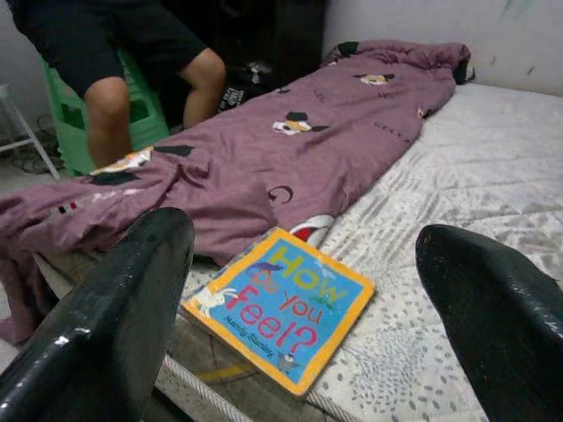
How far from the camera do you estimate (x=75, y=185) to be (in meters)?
0.532

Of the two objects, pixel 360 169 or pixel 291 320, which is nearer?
pixel 291 320

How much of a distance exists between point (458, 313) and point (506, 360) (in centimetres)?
1.7

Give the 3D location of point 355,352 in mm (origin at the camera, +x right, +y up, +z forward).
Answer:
(79, -153, 386)

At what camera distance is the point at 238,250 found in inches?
19.05

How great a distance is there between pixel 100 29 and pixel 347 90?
0.707 metres

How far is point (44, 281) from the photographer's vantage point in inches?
27.75

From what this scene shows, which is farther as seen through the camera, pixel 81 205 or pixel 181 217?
pixel 81 205

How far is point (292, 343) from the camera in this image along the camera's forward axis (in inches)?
15.07

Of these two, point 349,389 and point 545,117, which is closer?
point 349,389

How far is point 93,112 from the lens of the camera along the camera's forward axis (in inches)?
35.90

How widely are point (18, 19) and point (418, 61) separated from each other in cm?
122.8

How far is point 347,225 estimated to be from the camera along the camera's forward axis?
1.883ft

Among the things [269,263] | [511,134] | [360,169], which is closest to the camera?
[269,263]

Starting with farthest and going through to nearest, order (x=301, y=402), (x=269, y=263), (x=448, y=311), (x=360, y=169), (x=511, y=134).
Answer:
(x=511, y=134)
(x=360, y=169)
(x=269, y=263)
(x=301, y=402)
(x=448, y=311)

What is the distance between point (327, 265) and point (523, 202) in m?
0.408

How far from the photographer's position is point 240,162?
69.3 centimetres

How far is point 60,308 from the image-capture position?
0.059 m

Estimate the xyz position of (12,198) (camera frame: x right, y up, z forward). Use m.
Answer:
(-0.403, 0.020, 0.530)

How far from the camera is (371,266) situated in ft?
1.630

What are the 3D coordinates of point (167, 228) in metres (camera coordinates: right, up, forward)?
(-0.027, -0.004, 0.085)

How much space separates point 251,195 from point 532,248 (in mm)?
425

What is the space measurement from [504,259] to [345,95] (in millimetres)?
1023
